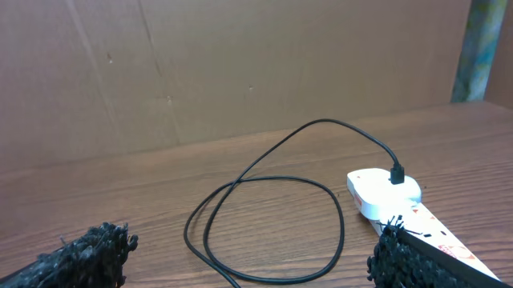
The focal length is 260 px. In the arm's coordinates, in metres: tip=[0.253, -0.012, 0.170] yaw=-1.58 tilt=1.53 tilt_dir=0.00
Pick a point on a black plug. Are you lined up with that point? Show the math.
Black plug: at (397, 169)
Going straight down, the gripper lands: below the picture
Offset right in the picture ≈ 0.150 m
Offset up in the picture ≈ 0.187 m
Picture right, in the arm's axes = (cos(yaw), sin(yaw)) = (cos(-1.58), sin(-1.58)) = (-0.009, -1.000)
Picture up, in the arm's axes = (-sin(yaw), cos(yaw)) = (1.000, -0.009)
Move = offset right × picture right + offset up × picture up = 0.150 × (-0.009, -1.000) + 0.187 × (1.000, -0.009) = (0.186, -0.152) m
Target = tip + move = (0.253, -0.012) + (0.186, -0.152) = (0.439, -0.164) m
Distance to move = √(0.186² + (-0.152)²) = 0.240 m
Lined up (within 0.02 m)? 0.240 ≥ 0.02, so no
